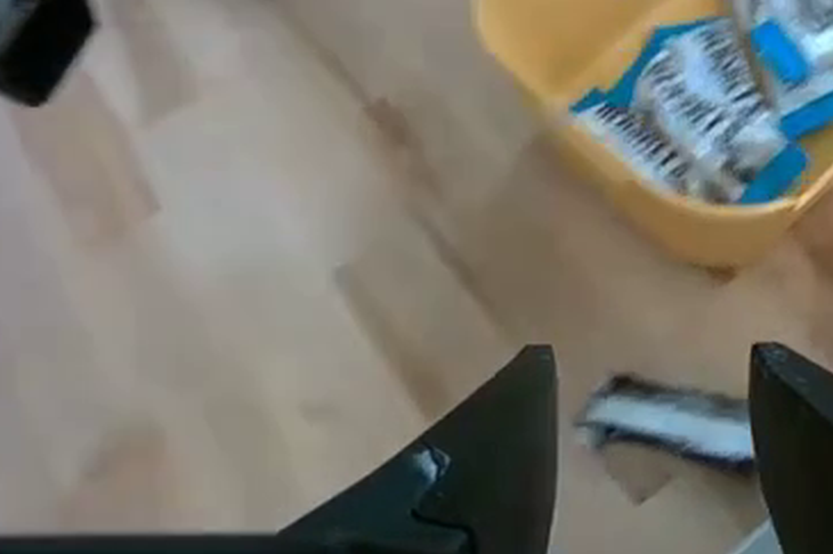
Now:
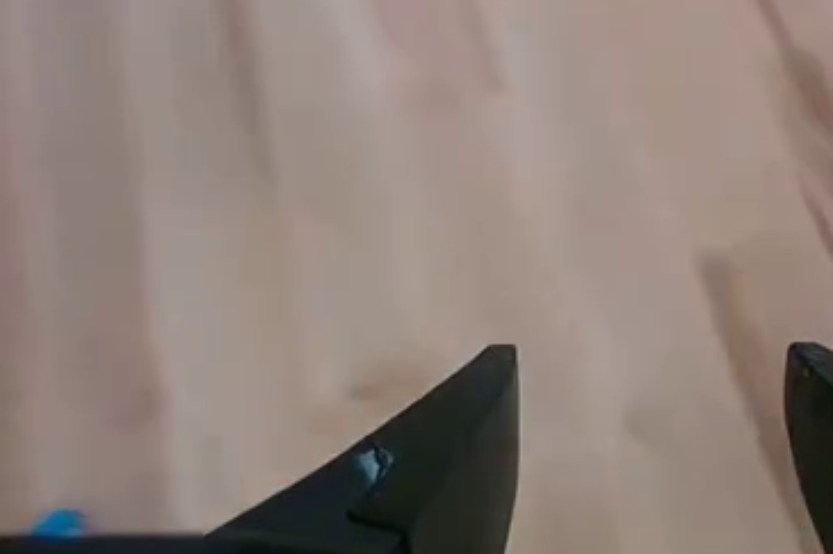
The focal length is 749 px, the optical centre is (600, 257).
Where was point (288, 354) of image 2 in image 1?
[33, 461]
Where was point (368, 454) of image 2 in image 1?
on the gripper
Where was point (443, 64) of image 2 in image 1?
[114, 207]
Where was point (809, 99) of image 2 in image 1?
[390, 132]
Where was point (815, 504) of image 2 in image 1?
on the gripper
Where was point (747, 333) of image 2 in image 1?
[375, 309]
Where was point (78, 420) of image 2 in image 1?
out of view
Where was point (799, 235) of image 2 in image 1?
[402, 229]
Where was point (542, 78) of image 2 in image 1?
[190, 190]
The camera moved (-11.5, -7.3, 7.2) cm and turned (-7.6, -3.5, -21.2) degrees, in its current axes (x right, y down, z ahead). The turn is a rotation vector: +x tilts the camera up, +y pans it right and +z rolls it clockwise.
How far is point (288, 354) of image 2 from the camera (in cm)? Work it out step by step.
In image 1: (33, 461)
Lens distortion: too large to triangulate
Estimated depth ≈ 24.0 cm
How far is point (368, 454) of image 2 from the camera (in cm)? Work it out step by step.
In image 1: it moves with the camera, so can't triangulate
Estimated depth ≈ 7.2 cm
